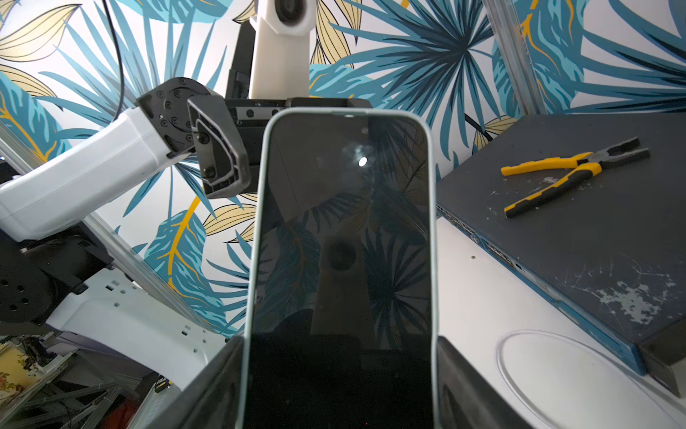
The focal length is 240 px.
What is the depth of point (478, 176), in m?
0.513
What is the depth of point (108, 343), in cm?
29.3
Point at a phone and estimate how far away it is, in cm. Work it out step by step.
Location: (341, 325)
Edges: (250, 267), (435, 268)
Apparent size = √((435 - 250)² + (268 - 267)²) = 185 px
Physical size ≈ 7.5 cm
Distance = focal length × physical size / apparent size = 240 × 7.5 / 185 = 9.7 cm
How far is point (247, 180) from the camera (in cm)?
12.2
